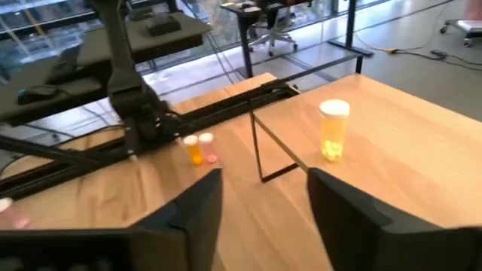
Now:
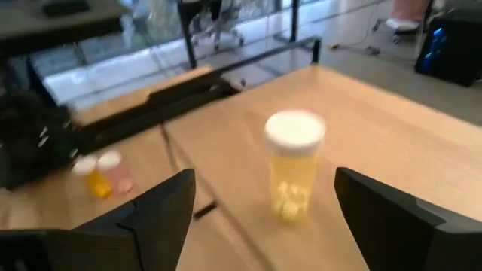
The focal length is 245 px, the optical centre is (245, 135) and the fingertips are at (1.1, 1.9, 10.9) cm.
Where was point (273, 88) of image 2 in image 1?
[322, 92]
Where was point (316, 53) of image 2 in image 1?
[359, 66]
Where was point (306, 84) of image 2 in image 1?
[350, 90]
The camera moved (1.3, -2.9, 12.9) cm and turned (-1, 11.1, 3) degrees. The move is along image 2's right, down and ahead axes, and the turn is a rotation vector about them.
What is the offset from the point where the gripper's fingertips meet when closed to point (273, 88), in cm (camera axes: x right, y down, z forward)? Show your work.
In image 1: (322, 92)
Lens distortion: small
Without the rotation = (322, 92) rotated by (1, -11.1, -3) degrees = (270, 87)
Shift in x = 270 - 273 = -3 px, too small to triangulate
Estimated depth: about 25.6 cm
Right of the camera = (x - centre x) * depth / focal length = (273 - 245) * 25.6 / 245 = 2.9 cm
Down from the camera = (y - centre y) * depth / focal length = (88 - 135) * 25.6 / 245 = -4.9 cm
From the fingertips = (right, down, depth) - fingertips = (2.9, -4.9, 25.6) - (1.1, 1.9, 10.9) = (1.8, -6.8, 14.7) cm
Would the fingertips close on that exact spot? no
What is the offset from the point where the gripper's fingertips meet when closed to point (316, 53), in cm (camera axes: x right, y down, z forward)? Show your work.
In image 1: (359, 66)
Lens distortion: small
Without the rotation = (359, 66) rotated by (1, -11.1, -3) degrees = (302, 62)
Shift in x = 302 - 316 = -14 px
Pixels from centre = 302 - 245 = 57 px
Depth = (focal length * move right - pixels from centre * move ahead) / shift = (245 * 1.3 - 57 * 12.9) / (-14) = (318.5 - 735.3) / (-14) = -416.8 / (-14) = 29.8 cm
Right of the camera = (x - centre x) * depth / focal length = (316 - 245) * 29.8 / 245 = 8.6 cm
Down from the camera = (y - centre y) * depth / focal length = (53 - 135) * 29.8 / 245 = -10.0 cm
From the fingertips = (right, down, depth) - fingertips = (8.6, -10.0, 29.8) - (1.1, 1.9, 10.9) = (7.5, -11.9, 18.9) cm
Would the fingertips close on that exact spot? no
